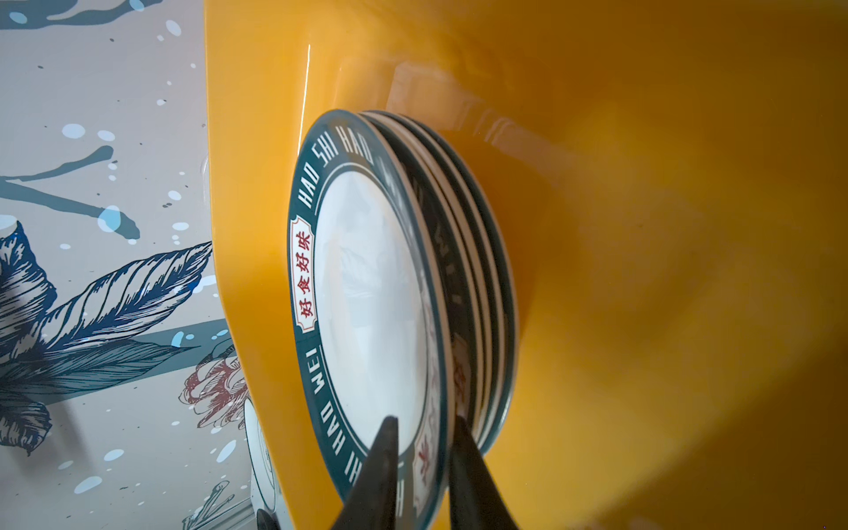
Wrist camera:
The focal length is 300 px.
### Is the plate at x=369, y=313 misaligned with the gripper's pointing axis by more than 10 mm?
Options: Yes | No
Yes

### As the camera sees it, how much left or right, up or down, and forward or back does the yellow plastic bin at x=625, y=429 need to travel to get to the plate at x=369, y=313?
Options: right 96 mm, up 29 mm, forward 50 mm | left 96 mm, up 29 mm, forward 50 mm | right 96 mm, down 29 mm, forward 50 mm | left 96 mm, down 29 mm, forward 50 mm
left 96 mm, up 29 mm, forward 50 mm

